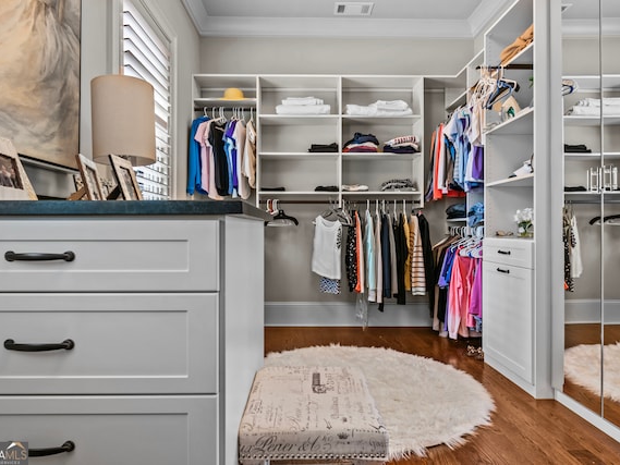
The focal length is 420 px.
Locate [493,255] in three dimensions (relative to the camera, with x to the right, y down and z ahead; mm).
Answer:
(1230, 154, 2825)

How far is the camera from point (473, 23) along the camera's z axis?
3.97 m

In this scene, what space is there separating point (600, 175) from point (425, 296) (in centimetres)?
232

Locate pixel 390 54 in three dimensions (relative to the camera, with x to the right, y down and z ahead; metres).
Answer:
(0.79, -1.75, 4.13)

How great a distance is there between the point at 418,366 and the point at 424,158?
2028mm

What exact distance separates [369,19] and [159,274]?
392cm

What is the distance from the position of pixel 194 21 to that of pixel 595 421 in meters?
4.05

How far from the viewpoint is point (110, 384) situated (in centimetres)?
84

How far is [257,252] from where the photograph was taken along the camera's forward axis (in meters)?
1.48

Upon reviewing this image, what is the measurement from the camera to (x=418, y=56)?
163 inches

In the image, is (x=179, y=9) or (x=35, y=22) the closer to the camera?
(x=35, y=22)

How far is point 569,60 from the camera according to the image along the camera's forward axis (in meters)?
2.23

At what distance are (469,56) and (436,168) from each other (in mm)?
1314

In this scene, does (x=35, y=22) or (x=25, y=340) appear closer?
(x=25, y=340)

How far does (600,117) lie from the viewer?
1953 millimetres

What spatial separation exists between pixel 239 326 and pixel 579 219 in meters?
1.90

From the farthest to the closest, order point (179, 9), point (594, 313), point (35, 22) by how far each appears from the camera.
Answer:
point (179, 9) > point (594, 313) > point (35, 22)

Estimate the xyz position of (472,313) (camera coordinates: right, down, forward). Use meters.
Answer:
(1.22, 0.60, 3.15)

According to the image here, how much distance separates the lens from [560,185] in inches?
89.9

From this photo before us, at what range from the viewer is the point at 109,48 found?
2.07m

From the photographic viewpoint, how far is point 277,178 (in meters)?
4.10

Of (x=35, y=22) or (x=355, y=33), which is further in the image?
(x=355, y=33)

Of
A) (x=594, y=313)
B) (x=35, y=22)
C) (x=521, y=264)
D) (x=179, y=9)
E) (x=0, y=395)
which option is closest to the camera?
(x=0, y=395)
